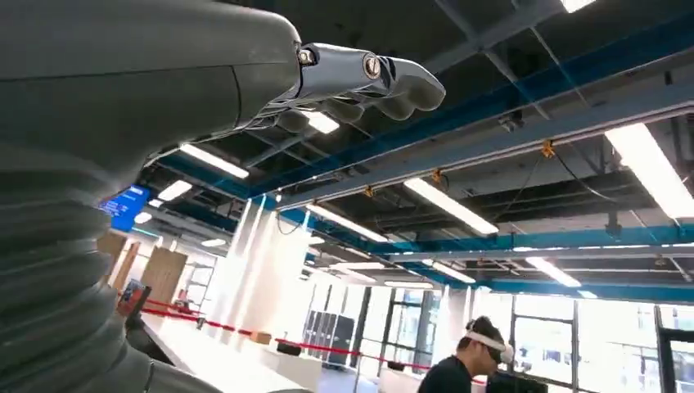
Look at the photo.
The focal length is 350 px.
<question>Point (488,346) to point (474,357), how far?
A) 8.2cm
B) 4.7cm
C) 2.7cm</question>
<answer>A)</answer>
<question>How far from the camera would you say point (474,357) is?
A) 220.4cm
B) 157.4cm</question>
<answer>B)</answer>
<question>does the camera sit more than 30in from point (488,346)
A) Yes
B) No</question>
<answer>A)</answer>
